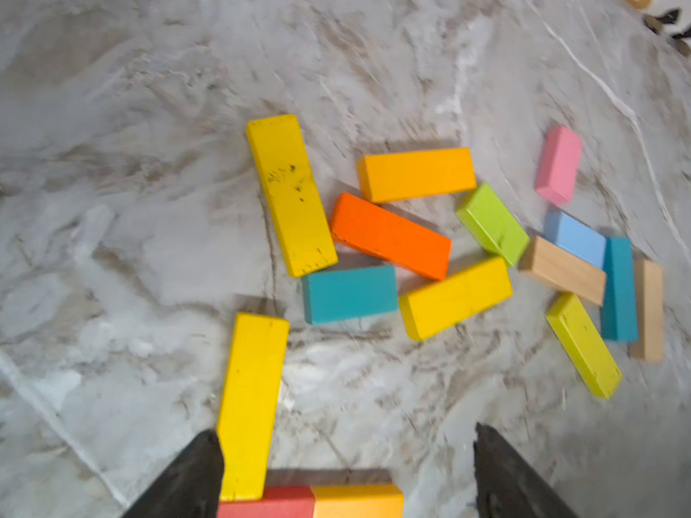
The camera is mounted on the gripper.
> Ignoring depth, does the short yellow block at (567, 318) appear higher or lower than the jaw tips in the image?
higher
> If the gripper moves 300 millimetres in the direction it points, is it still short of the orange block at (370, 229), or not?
nope
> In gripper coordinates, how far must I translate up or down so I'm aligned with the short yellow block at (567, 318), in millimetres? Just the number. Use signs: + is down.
+99
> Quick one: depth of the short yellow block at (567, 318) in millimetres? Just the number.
299
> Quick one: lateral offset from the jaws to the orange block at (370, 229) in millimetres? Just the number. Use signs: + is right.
+15
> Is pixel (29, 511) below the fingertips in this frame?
yep
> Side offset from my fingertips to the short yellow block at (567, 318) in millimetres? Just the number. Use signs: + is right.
+184
